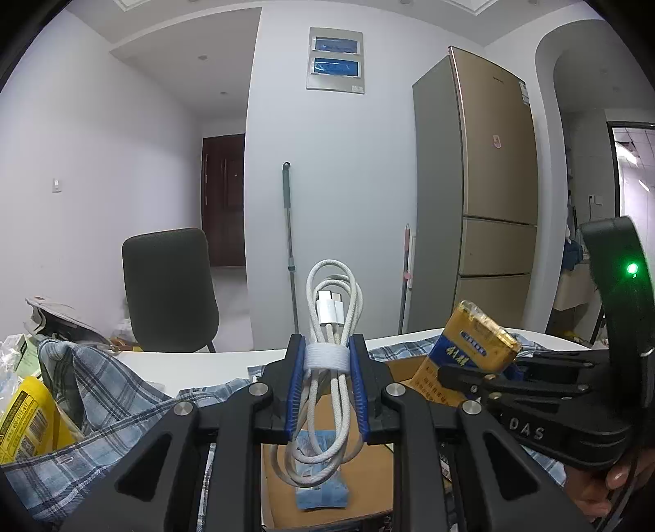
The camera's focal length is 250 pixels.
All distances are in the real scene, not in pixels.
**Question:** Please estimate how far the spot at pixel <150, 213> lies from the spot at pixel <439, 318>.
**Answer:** 108.7 inches

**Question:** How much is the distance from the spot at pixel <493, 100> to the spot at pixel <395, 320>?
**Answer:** 53.9 inches

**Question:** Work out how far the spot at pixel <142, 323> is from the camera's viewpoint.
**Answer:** 31.7 inches

